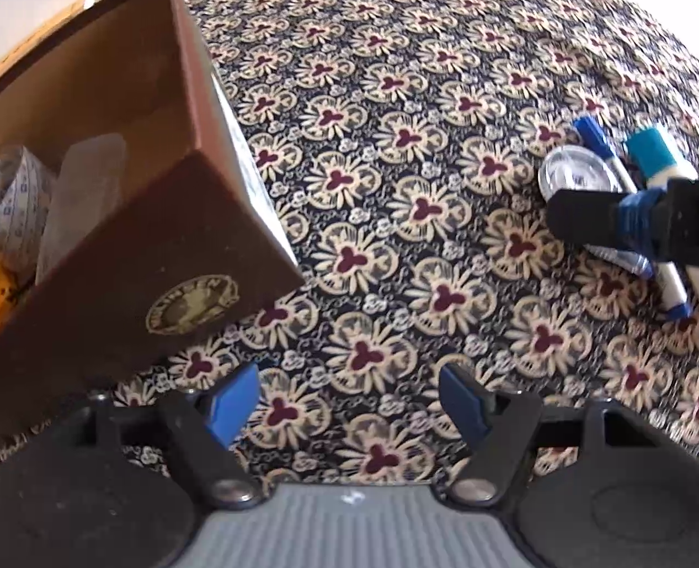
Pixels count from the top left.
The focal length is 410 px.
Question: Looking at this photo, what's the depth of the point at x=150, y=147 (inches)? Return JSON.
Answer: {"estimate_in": 10.2}

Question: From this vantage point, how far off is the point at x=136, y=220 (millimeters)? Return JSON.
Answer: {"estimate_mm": 108}

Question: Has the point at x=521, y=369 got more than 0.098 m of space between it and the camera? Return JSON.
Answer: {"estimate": true}

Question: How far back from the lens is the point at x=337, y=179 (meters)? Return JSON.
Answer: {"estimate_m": 0.228}

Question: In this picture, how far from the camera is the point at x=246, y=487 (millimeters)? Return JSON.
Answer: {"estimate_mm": 62}

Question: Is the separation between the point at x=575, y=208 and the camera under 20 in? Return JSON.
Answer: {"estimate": true}

